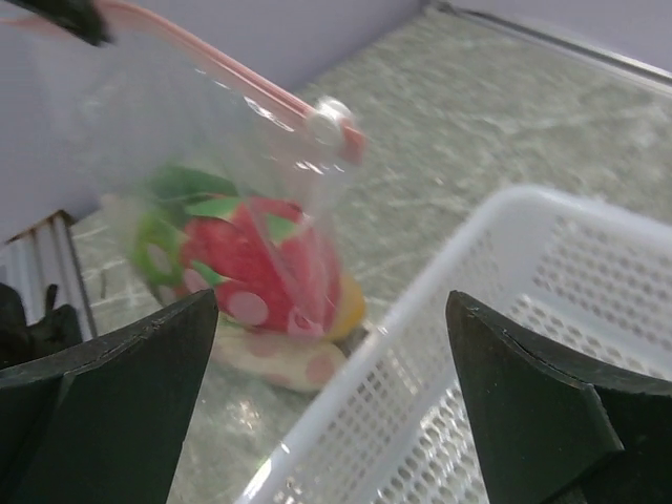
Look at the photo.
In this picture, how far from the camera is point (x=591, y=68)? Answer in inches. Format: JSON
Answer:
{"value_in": 21.6}
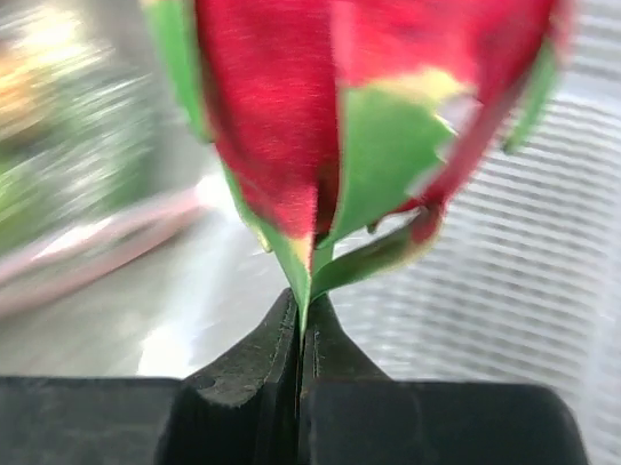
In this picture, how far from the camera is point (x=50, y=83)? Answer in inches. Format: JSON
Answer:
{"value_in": 15.4}
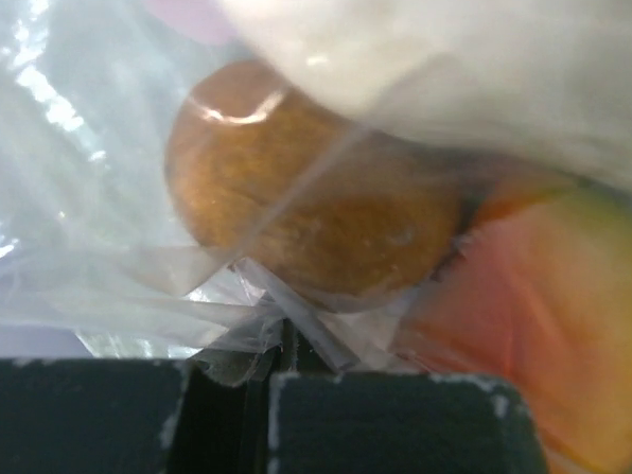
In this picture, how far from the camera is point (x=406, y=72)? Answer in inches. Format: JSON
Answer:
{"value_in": 4.6}
